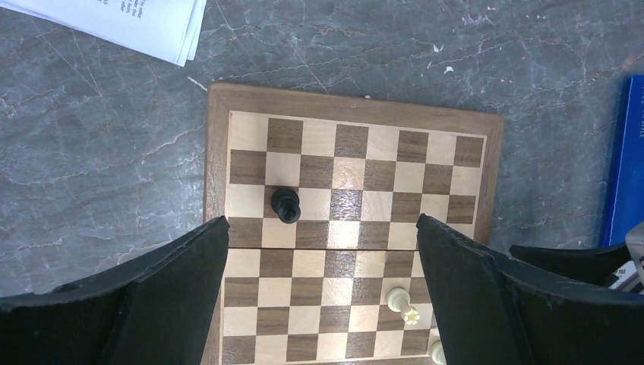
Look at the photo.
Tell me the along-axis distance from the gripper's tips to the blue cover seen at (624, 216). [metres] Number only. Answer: 0.140
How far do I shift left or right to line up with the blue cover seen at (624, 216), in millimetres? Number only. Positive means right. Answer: +366
